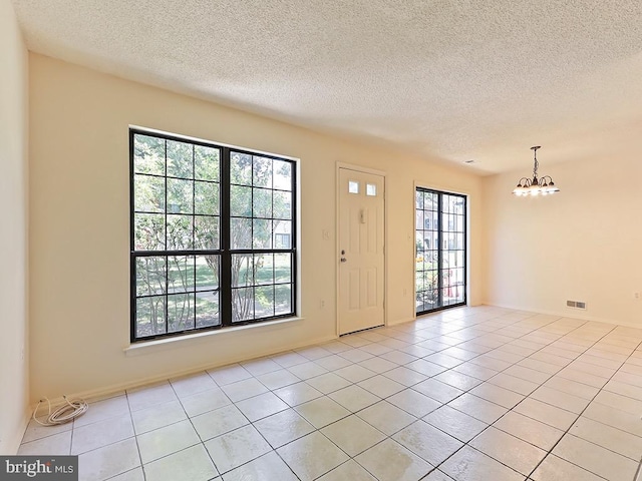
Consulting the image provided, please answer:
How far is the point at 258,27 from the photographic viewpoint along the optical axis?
1.98 meters

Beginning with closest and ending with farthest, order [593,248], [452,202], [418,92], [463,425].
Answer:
1. [463,425]
2. [418,92]
3. [593,248]
4. [452,202]

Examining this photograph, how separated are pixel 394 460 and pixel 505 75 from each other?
283 cm

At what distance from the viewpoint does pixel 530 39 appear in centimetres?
205

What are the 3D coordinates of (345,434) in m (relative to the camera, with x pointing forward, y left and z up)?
(2.03, -0.16, -1.24)

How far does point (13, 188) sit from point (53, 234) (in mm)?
560

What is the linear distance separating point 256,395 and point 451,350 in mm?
2260

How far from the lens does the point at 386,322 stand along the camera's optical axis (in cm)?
465

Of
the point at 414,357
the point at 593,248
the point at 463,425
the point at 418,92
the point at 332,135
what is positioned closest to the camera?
the point at 463,425

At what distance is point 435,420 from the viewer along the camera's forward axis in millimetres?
2182

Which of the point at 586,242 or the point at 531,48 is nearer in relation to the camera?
the point at 531,48

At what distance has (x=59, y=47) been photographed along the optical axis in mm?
2211

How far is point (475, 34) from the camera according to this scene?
201cm

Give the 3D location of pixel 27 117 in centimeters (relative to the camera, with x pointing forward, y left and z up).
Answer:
(221, 204, 86)

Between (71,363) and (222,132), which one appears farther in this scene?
(222,132)

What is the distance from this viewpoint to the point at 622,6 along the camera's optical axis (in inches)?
69.2

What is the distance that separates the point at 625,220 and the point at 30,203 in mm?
6920

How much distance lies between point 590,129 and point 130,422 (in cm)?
528

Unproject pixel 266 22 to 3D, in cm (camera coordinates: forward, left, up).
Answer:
(194, 33, 133)

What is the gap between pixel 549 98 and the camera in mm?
2881

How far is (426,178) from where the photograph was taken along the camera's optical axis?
5238 millimetres

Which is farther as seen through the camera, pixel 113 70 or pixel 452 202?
pixel 452 202

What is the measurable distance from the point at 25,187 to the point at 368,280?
3.65 m
